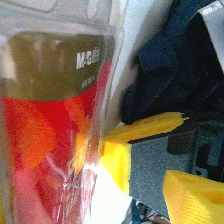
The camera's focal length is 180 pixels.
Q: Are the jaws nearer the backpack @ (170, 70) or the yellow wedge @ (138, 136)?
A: The yellow wedge
